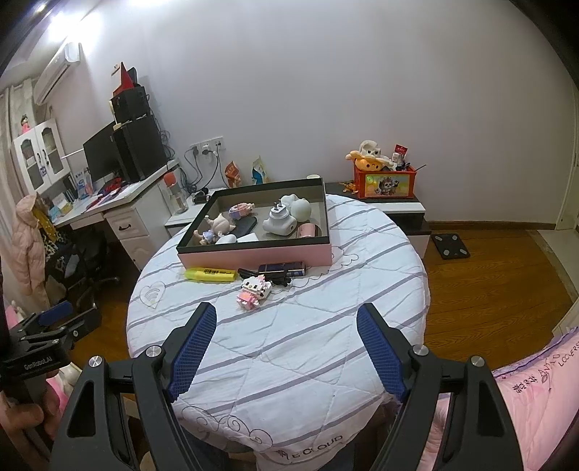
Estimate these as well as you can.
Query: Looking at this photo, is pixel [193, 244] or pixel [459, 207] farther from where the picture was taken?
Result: Pixel [459, 207]
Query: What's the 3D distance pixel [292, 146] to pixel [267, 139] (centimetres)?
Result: 15.8 cm
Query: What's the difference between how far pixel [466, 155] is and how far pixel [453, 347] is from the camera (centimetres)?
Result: 25.2 cm
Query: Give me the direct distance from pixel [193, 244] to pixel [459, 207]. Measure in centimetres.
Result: 176.5 cm
